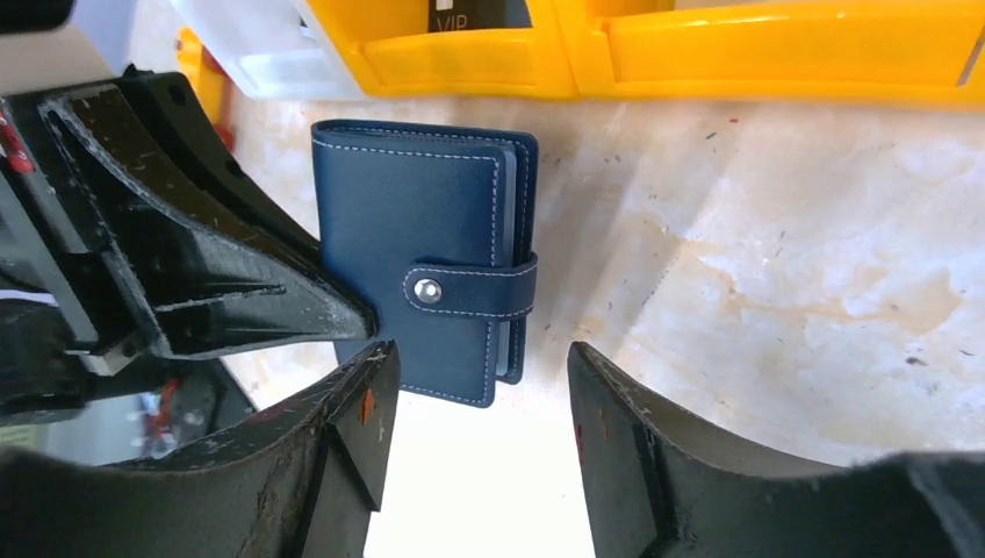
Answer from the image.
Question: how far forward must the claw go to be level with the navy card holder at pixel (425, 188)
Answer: 5.0 cm

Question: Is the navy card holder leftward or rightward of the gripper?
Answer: Left

